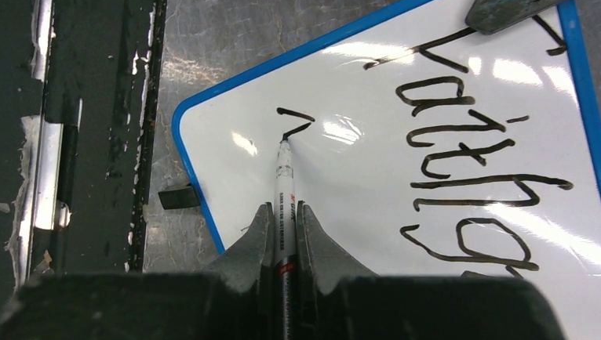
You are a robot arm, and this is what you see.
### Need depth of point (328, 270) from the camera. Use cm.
7.7 centimeters

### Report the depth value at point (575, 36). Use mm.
139 millimeters

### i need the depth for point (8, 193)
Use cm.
20.6 centimeters

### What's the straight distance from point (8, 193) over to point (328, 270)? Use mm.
229 millimeters

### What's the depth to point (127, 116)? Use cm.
23.0 centimeters

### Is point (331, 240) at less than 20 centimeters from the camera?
yes

